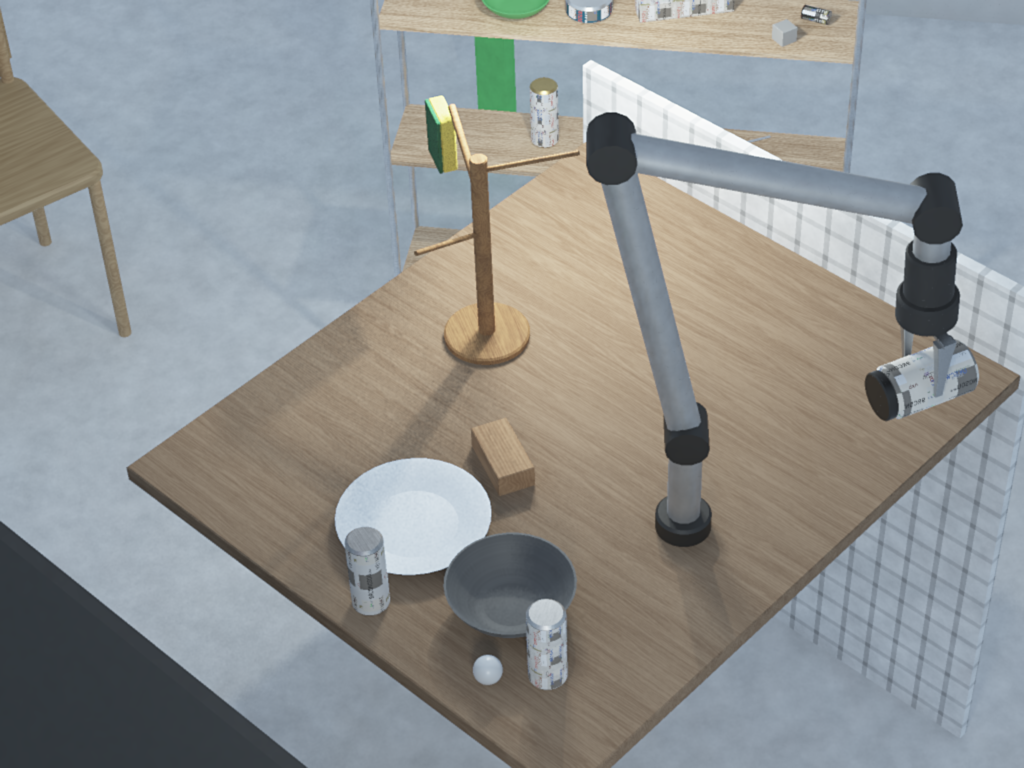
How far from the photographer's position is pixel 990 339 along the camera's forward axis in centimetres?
339.9

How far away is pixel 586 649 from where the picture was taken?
3043mm

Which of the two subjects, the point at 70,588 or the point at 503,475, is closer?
the point at 70,588

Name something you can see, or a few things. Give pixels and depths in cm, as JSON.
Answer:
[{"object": "ball", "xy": [487, 670], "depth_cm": 297.8}, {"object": "bowl", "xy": [507, 581], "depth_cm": 312.8}]

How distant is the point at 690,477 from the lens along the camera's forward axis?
3.09 m

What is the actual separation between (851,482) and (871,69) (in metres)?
2.43

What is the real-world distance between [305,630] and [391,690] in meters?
0.23

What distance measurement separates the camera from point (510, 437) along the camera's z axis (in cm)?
328.0

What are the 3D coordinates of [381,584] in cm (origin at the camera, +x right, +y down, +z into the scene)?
(-17.9, 27.5, 305.8)

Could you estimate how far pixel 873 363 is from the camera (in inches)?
134.81

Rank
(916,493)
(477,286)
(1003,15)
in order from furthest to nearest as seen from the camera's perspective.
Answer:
1. (1003,15)
2. (916,493)
3. (477,286)

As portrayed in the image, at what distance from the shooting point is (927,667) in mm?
3981

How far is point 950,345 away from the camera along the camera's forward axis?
285.7 cm

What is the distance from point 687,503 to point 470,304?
0.60 meters

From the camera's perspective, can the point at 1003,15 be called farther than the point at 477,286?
Yes

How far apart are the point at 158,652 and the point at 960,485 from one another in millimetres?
1501

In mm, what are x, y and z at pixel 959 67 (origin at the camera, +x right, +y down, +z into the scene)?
(1096, -775, 5457)

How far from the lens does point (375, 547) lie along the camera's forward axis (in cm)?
300.9
